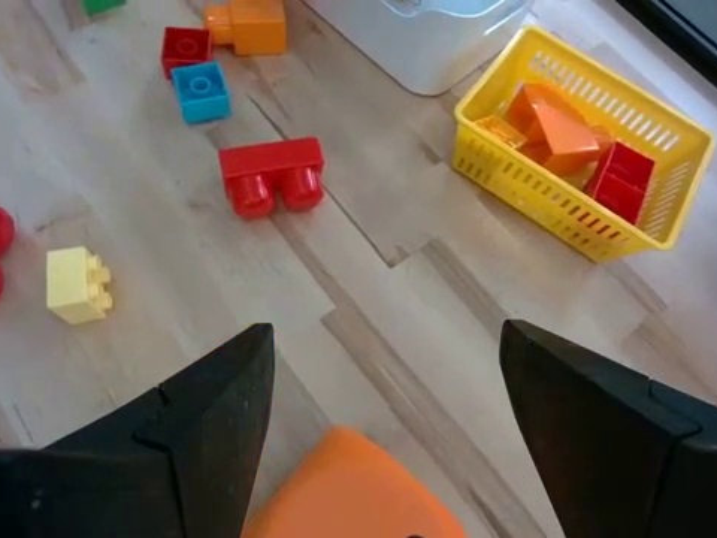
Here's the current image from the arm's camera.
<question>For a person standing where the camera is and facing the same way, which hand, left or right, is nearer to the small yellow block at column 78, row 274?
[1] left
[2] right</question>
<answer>1</answer>
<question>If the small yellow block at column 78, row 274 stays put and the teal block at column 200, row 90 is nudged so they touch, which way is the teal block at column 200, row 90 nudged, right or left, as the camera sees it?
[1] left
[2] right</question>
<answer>1</answer>
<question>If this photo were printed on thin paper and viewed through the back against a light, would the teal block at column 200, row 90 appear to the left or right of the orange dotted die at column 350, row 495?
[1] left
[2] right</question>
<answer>2</answer>
